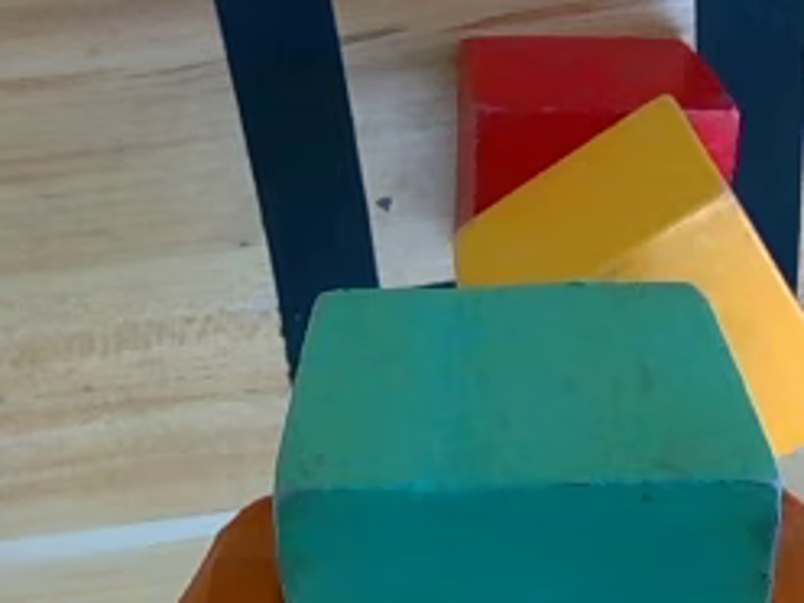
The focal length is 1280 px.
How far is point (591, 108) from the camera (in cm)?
19.0
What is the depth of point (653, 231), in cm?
15.9
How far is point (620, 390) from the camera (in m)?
0.116
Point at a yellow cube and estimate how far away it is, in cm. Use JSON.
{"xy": [633, 209], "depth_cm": 16.4}
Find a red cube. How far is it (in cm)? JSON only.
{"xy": [539, 98], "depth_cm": 19.4}
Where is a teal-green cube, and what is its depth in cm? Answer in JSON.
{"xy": [533, 484], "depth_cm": 10.6}
